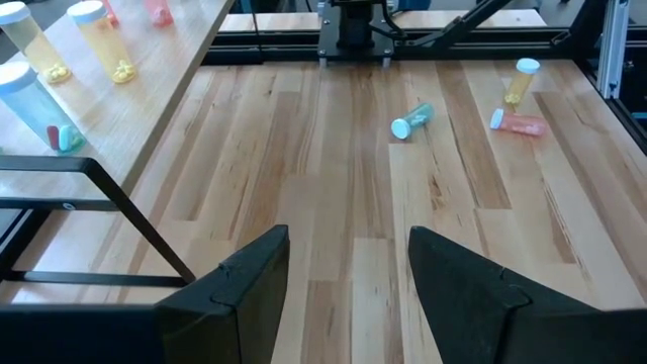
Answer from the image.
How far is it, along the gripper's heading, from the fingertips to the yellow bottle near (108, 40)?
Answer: Something like 19.5 centimeters.
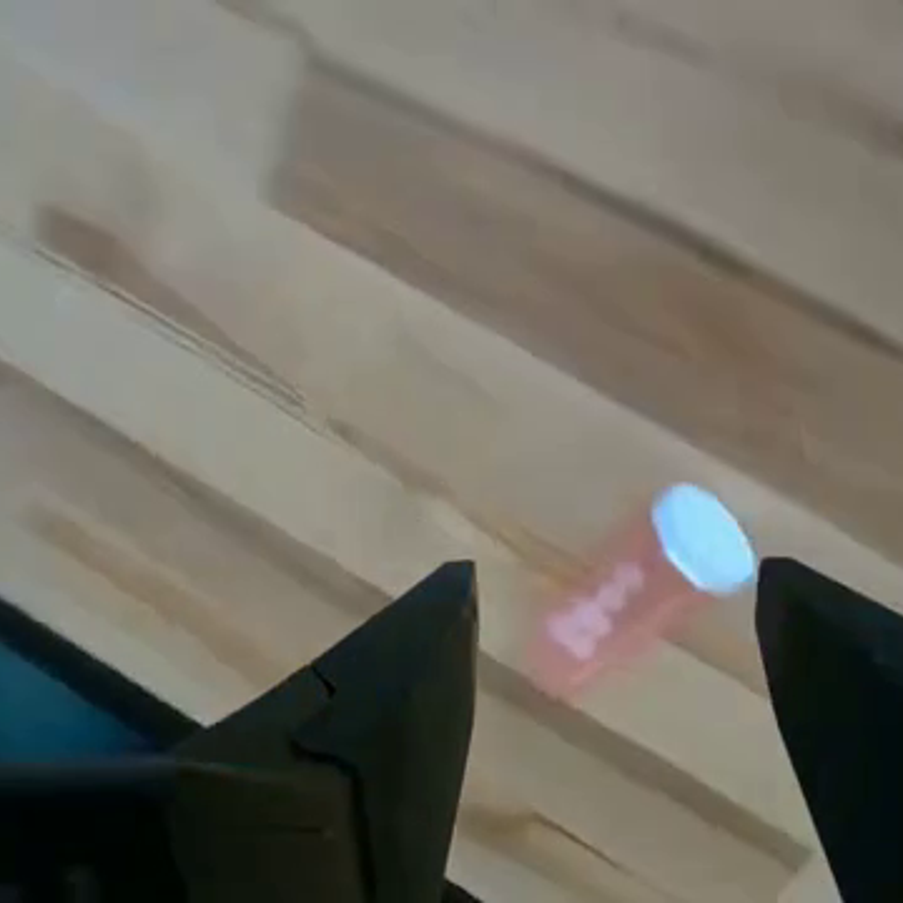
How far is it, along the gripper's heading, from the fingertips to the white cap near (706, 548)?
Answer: Something like 9.4 centimeters.
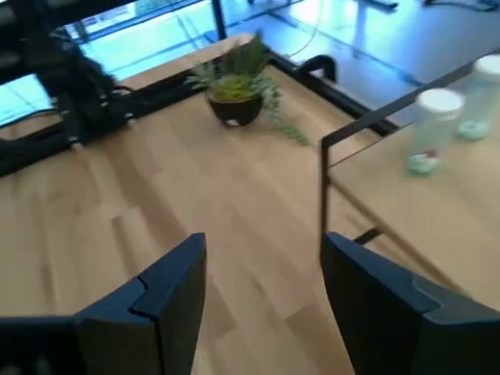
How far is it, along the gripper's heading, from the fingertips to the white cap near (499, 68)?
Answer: Something like 15.1 centimeters.
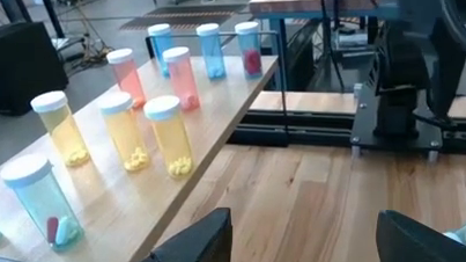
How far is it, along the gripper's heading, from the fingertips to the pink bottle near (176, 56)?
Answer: Something like 28.7 centimeters.
